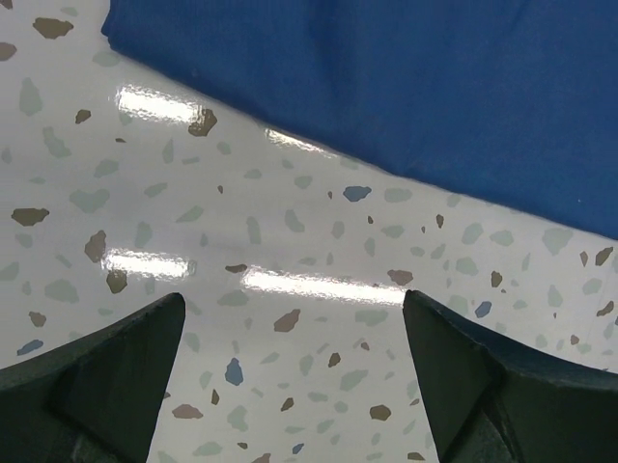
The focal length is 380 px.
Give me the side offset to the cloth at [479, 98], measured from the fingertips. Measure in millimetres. right 118
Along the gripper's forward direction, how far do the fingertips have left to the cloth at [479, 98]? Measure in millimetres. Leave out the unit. 151
